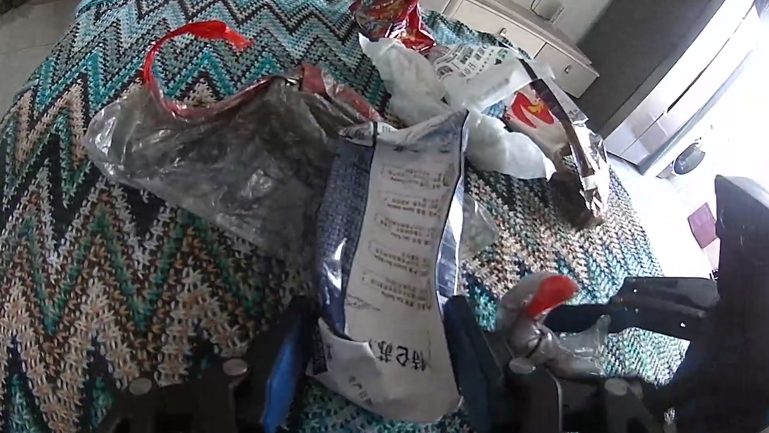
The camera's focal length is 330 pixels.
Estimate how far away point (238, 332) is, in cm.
10.7
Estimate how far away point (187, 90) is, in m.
0.156
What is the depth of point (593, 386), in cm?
6.7
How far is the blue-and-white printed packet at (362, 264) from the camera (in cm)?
11.4
